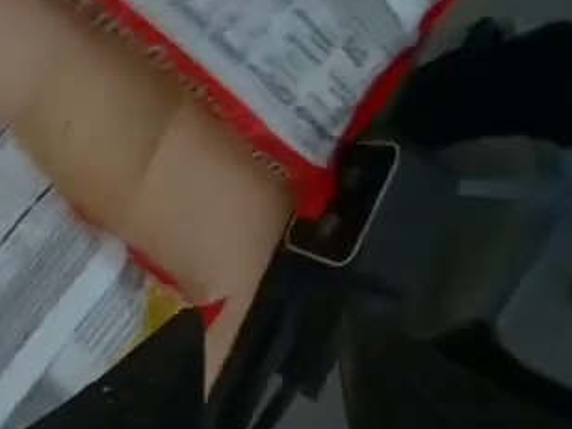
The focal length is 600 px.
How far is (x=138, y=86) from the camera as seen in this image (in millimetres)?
200

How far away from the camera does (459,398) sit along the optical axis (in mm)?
73

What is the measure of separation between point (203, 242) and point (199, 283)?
0.015 meters

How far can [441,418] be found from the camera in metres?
0.069

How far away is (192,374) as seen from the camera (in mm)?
82

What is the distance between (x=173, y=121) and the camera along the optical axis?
0.206 metres

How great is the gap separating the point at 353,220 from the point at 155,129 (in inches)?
2.91

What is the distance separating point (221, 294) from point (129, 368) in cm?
14.2

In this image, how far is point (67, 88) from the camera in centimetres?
19.0

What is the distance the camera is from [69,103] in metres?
0.191

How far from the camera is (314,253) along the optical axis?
7.68 inches

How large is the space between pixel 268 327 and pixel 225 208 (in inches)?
1.78

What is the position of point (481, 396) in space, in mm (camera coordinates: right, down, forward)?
(23, 22, 74)

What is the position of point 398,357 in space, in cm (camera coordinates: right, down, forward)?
(1.5, 2.0, 8.5)

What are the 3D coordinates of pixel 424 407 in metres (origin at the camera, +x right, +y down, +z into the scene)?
(0.016, 0.023, 0.073)

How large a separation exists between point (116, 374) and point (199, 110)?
14.5 cm

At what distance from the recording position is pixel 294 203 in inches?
8.72
